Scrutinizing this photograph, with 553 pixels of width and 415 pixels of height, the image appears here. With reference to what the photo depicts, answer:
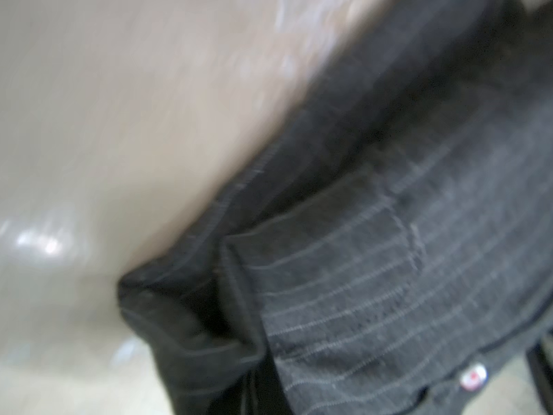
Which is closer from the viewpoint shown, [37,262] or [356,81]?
[37,262]

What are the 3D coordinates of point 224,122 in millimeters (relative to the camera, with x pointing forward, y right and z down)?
(73, -17, -26)

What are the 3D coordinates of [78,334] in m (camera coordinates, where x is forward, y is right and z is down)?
(0.072, -0.067, 0.040)

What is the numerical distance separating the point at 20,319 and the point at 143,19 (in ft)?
0.29

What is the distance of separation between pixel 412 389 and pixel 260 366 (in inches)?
4.20

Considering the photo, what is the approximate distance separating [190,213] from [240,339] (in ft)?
0.14

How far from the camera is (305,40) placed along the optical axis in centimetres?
7.7

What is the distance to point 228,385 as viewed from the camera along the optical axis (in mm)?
63

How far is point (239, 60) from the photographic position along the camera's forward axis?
70mm

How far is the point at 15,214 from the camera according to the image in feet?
0.18

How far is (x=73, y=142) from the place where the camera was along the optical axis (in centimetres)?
5.6

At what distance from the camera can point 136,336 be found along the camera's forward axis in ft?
0.27

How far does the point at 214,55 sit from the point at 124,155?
1.52 inches

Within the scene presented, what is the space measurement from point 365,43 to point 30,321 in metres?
0.14

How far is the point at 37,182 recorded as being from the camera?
5.5 centimetres

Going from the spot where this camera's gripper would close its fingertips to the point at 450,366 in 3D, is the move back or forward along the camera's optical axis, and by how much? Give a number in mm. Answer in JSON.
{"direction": "forward", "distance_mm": 41}

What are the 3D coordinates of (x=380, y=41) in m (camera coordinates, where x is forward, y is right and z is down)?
(0.086, 0.036, -0.055)

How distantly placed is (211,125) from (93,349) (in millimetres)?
84

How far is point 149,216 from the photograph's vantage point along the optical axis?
71mm

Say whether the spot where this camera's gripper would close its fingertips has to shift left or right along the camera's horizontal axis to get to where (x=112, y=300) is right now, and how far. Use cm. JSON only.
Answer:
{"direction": "left", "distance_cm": 4.4}

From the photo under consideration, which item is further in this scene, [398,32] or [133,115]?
[398,32]

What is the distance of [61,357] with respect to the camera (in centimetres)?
7.2

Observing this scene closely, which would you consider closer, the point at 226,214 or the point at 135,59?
the point at 135,59

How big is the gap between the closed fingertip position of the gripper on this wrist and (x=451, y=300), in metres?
0.09

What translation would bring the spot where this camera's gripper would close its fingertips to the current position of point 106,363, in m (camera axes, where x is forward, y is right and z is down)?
(-0.015, -0.050, 0.005)
